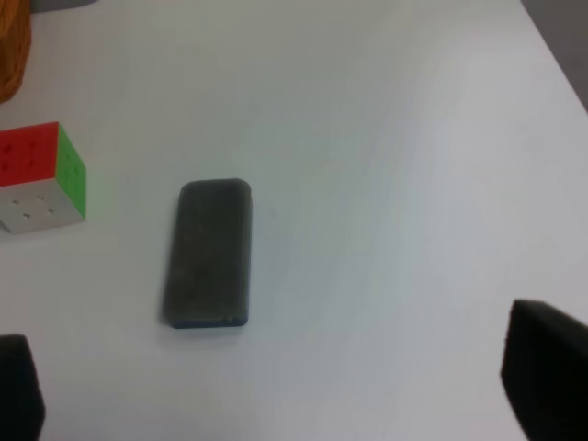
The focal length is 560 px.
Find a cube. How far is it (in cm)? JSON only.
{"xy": [41, 165], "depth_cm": 33.5}
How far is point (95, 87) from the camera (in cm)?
44.9
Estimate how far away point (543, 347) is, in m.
0.100
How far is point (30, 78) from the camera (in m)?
0.457
